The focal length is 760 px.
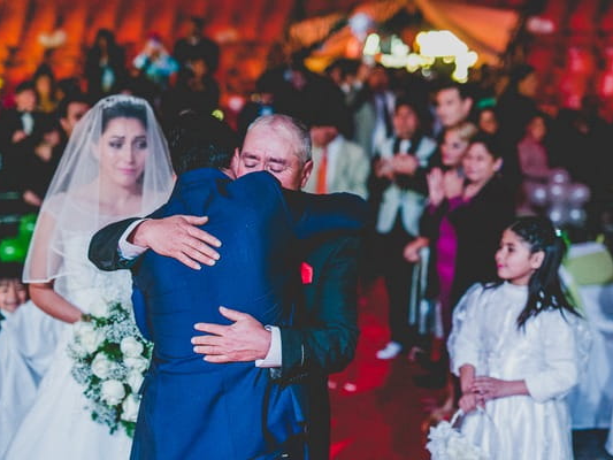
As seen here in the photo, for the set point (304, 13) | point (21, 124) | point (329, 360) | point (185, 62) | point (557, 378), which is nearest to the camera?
point (329, 360)

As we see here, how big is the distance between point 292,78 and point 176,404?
205 inches

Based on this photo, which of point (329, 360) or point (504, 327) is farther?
point (504, 327)

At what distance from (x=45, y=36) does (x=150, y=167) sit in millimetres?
10061

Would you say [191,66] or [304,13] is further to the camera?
[304,13]

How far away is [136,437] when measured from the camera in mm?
1929

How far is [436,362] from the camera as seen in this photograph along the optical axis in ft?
15.4

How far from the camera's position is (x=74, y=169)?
304 centimetres

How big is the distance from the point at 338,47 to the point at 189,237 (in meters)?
12.6

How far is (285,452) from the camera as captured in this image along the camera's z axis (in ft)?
5.84

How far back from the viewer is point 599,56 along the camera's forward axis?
1153cm

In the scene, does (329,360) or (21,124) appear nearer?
(329,360)

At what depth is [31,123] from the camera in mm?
5958

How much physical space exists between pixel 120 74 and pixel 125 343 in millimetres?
4787

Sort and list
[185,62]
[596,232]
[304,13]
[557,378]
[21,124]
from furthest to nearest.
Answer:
[304,13], [185,62], [21,124], [596,232], [557,378]

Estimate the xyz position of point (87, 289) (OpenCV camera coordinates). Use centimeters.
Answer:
(-83, 23, 292)

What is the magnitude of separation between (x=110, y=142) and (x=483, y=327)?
1605 millimetres

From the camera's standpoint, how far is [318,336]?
5.61ft

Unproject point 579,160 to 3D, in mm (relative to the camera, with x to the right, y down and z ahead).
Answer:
(2200, -562, 6136)

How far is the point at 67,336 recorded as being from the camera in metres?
2.87

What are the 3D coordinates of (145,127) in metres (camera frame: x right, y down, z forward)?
(-0.63, -0.40, 2.99)

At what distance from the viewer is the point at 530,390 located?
8.84 ft

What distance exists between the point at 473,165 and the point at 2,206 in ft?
12.2
